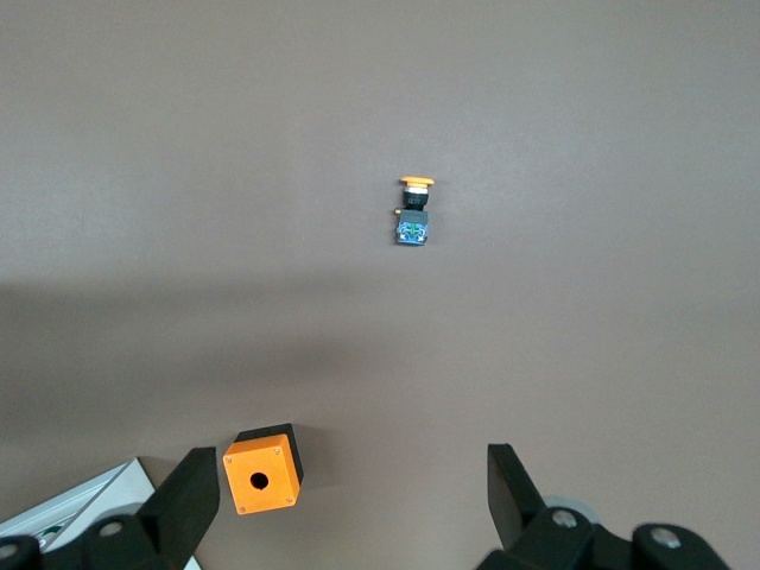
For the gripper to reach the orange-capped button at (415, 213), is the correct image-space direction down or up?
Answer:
up
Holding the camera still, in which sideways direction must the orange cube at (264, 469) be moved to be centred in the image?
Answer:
right
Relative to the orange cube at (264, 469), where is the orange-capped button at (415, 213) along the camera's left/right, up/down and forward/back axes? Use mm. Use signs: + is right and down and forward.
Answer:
(176, -299, -10)
